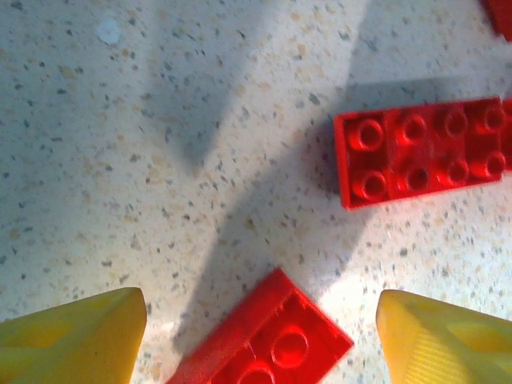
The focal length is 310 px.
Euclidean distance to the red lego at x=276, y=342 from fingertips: 0.9 inches.
